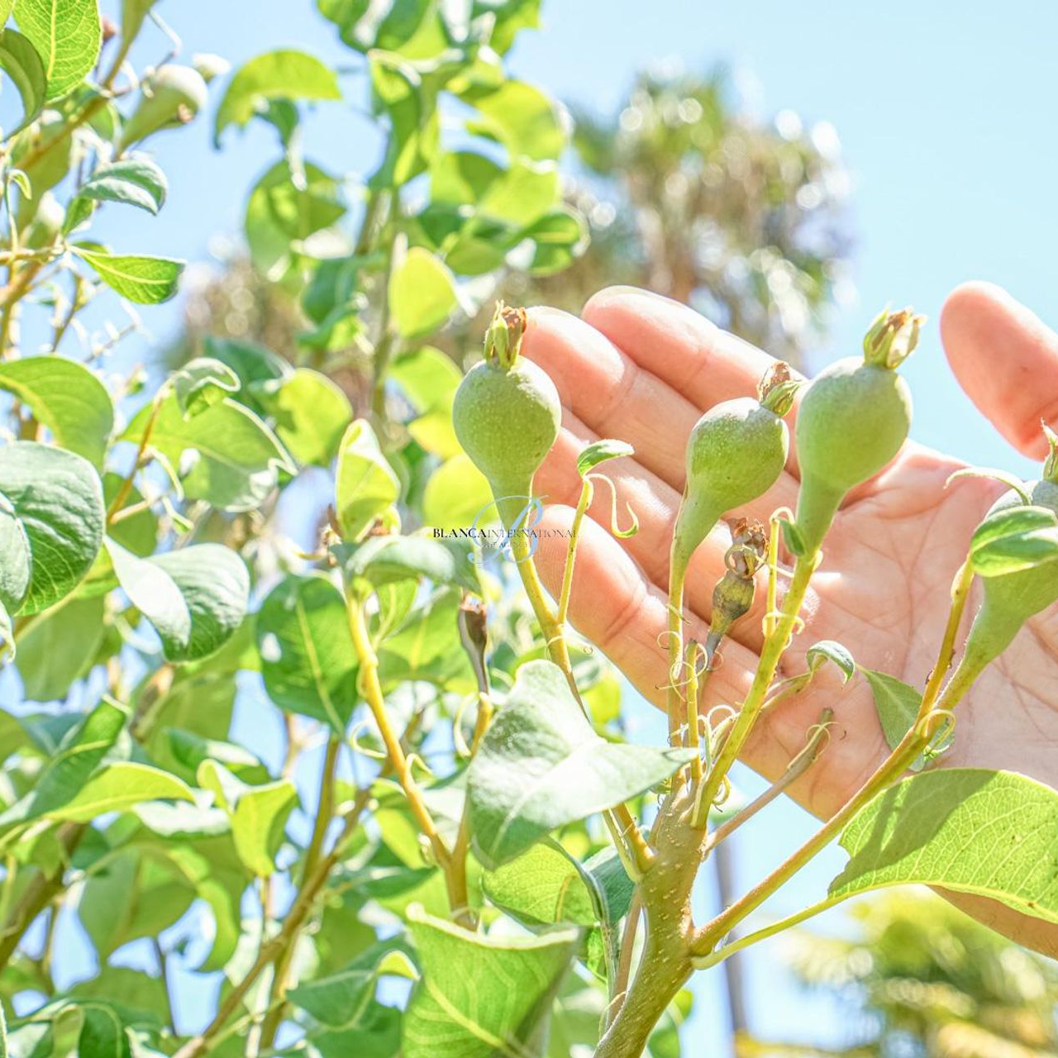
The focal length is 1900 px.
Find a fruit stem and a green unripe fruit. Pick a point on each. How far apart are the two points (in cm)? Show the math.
Fruit stem: at (565, 662), depth ~ 36.3 cm
Green unripe fruit: at (1046, 574), depth ~ 33.6 cm
Gap in the image plane ~ 8.6 cm
Depth gap = 36.3 - 33.6 = 2.7 cm
Total distance = sqrt(gap in the image plane**2 + depth gap**2) = sqrt(8.6**2 + 2.7**2) = 9.0 cm
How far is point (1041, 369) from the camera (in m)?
0.583
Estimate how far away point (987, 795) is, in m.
0.328
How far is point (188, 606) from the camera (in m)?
0.437
